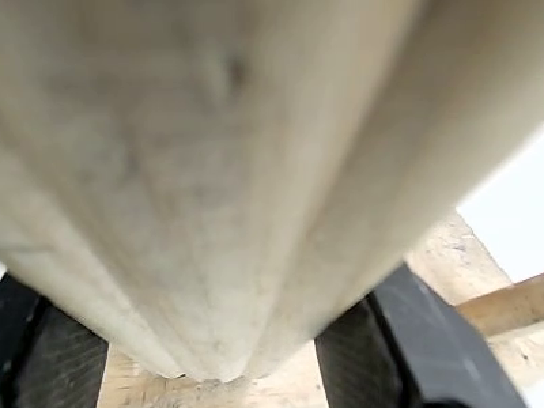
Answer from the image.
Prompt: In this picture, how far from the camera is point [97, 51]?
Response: 3.5 centimetres

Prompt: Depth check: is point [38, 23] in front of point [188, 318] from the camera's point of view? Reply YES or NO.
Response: YES

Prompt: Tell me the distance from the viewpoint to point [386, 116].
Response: 4.5 centimetres

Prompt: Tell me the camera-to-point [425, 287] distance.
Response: 6.9 centimetres

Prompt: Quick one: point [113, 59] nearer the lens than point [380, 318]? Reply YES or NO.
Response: YES

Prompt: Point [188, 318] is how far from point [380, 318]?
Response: 3.0 centimetres

